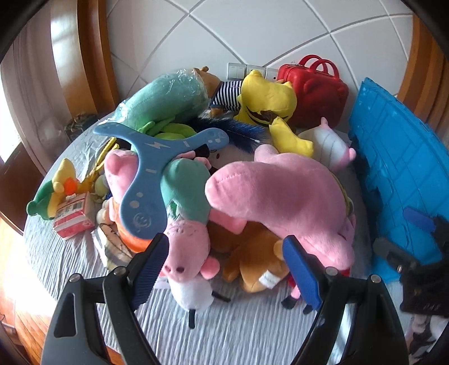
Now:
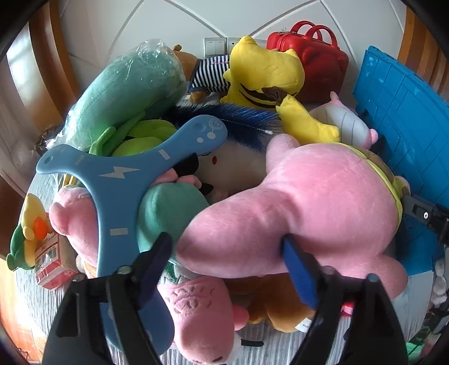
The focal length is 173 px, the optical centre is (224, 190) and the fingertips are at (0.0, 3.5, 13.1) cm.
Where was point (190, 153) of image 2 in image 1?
[205, 145]
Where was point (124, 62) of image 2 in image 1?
[168, 80]
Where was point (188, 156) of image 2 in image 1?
[202, 146]
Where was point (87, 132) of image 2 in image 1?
[135, 121]
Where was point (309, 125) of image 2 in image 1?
[290, 139]
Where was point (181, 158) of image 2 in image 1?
[197, 147]
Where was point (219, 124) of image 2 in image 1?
[225, 135]
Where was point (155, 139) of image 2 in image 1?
[181, 135]
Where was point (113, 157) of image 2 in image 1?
[153, 137]
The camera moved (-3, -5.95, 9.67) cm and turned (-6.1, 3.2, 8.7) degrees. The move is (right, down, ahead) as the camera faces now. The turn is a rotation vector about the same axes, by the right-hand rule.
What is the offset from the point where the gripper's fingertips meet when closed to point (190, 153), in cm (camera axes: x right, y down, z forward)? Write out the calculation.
Match in image 1: (205, 145)
Lens distortion: small
Corrected for the turn = (205, 145) rotated by (6.1, -3.2, -8.7) degrees = (186, 129)
Shift in y = 129 - 153 = -24 px
Pixels from centre = 129 - 190 = -61 px
Depth = (focal length * move down - pixels from centre * move ahead) / shift = (173 * (-5.95) - (-61) * 9.67) / (-24) = (-1029.35 - (-589.87)) / (-24) = -439.48 / (-24) = 18.3 cm
Right of the camera: about -3.6 cm
Down from the camera: about -4.1 cm
From the fingertips = (right, down, depth) - fingertips = (-3.6, -4.1, 18.3) - (0.0, 3.5, 13.1) = (-3.6, -7.6, 5.2) cm
Between the fingers? no
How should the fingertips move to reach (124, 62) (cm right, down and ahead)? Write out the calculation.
Match in image 1: (168, 80)
Lens distortion: too large to triangulate
Depth: about 14.1 cm
Right of the camera: about -12.2 cm
Down from the camera: about -15.7 cm
From the fingertips = (right, down, depth) - fingertips = (-12.2, -15.7, 14.1) - (0.0, 3.5, 13.1) = (-12.2, -19.2, 1.0) cm
Between the fingers? no
